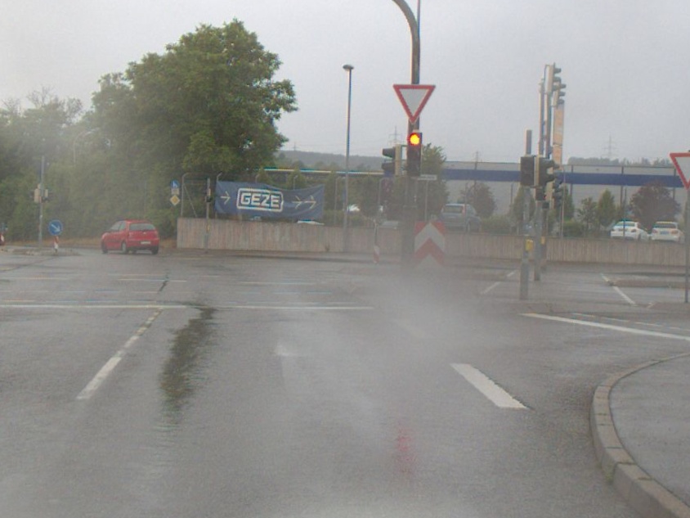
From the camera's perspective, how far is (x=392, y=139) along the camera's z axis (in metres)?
22.1

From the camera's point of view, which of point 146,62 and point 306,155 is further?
point 146,62

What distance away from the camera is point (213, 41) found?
67586mm

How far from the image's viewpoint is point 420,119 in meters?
25.5

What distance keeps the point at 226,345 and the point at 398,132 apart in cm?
1088

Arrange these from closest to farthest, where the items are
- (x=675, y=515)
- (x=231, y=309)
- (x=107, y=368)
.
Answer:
(x=675, y=515) < (x=107, y=368) < (x=231, y=309)

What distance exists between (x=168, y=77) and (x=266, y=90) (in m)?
5.41

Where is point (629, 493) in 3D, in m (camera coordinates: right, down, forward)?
(1.58, 1.25, 7.52)

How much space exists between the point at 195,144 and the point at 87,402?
56724mm

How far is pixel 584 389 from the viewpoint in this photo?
12593 mm

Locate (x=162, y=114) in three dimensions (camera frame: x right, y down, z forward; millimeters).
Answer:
(-10647, -8007, 76117)

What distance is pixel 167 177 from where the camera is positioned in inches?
2749

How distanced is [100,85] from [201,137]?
43.2 feet

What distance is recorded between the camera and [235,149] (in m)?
69.9

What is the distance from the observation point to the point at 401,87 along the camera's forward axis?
25.6 m

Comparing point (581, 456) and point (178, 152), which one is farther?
point (178, 152)

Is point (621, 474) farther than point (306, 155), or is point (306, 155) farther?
point (306, 155)

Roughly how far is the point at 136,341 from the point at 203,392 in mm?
4835

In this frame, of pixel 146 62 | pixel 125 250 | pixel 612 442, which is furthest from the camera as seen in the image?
pixel 146 62

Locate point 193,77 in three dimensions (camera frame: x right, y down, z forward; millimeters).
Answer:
(-7777, -8843, 66927)

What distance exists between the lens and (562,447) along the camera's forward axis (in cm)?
916

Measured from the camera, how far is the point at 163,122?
70425 mm

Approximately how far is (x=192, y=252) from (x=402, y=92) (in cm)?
4166
